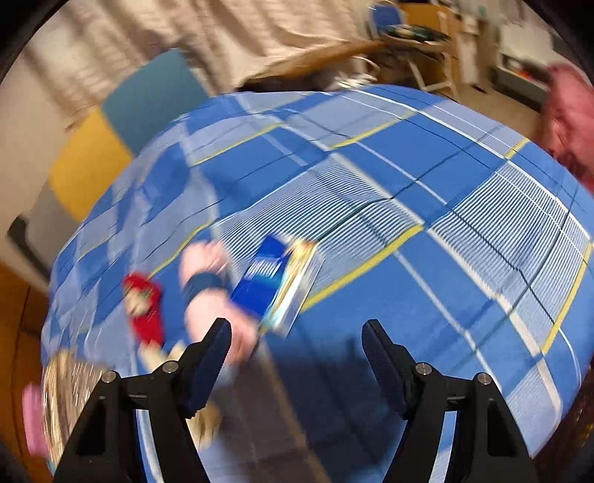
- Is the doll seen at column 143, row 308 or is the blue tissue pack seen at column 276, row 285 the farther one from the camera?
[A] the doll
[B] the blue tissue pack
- A
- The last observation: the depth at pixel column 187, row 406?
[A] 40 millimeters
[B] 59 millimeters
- B
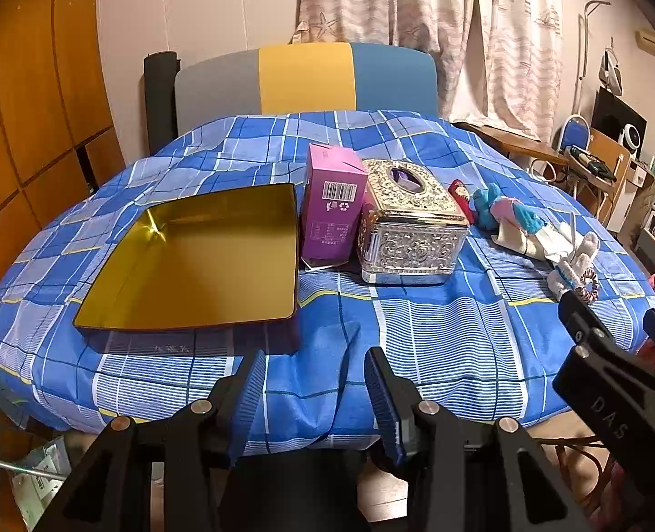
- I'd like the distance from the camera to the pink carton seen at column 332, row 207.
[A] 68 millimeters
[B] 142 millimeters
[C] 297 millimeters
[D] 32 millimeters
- C
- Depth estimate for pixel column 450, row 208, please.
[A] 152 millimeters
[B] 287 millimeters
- B
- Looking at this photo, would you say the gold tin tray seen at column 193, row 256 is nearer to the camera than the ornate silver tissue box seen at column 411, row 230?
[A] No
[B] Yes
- A
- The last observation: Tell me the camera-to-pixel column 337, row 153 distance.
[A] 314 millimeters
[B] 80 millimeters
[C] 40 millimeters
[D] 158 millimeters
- A
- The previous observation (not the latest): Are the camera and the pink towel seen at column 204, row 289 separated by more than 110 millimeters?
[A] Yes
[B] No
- A
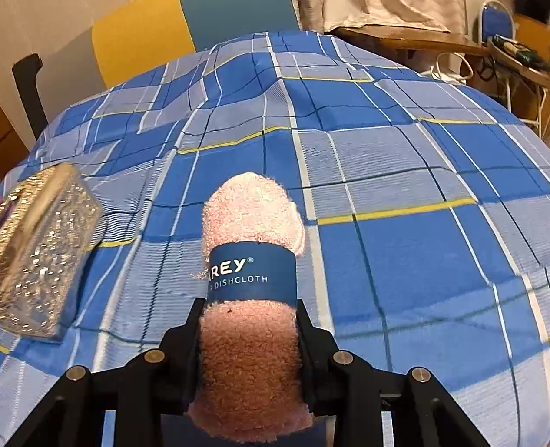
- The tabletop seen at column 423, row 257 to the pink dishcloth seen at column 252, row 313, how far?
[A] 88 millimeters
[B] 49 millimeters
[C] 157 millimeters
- C
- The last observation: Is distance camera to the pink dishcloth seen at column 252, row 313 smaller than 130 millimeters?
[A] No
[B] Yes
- B
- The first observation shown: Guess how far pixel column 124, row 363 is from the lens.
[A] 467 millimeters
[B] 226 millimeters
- B
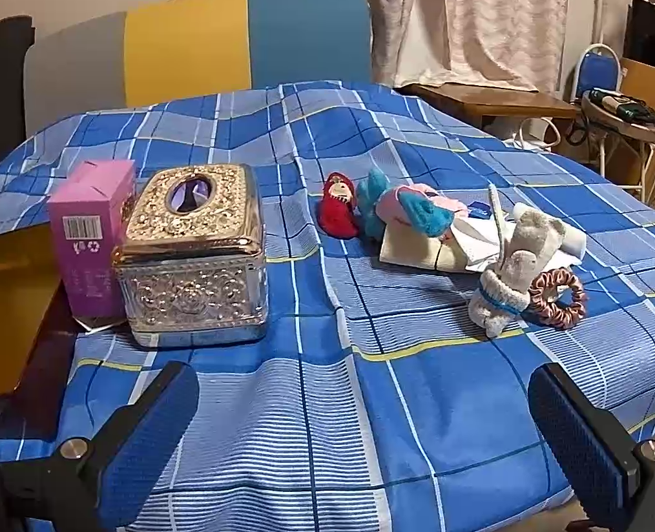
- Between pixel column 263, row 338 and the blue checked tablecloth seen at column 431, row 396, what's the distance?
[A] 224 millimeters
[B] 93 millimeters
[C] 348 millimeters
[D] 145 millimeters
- D
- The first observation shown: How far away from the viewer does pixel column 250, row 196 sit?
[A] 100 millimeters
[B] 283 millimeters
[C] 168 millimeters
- B
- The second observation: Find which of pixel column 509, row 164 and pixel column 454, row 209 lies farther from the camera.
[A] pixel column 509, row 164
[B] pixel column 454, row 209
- A
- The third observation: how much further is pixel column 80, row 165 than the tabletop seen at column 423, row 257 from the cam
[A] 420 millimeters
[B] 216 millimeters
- B
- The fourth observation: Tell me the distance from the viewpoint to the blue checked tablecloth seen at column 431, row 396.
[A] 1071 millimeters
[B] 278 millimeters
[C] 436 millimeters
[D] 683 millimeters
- B
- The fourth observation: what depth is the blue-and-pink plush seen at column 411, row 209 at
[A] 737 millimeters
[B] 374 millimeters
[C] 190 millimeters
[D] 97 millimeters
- B
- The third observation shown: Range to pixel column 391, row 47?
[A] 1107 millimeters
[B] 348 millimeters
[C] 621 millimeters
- C
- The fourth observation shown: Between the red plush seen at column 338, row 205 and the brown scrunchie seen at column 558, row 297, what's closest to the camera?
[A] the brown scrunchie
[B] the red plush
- A
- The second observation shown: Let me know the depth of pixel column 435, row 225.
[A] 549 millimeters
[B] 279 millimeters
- B
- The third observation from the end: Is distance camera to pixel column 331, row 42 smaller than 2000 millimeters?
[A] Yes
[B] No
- A
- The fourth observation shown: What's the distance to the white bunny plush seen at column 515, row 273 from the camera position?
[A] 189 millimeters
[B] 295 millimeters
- B
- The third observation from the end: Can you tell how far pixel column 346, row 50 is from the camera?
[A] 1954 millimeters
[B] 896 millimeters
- B
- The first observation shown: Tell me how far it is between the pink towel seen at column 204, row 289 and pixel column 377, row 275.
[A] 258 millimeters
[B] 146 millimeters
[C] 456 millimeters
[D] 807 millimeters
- B
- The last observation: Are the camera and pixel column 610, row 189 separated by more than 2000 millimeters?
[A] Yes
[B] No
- B
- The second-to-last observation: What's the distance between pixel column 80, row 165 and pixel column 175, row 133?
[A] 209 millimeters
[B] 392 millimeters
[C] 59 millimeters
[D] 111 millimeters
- A
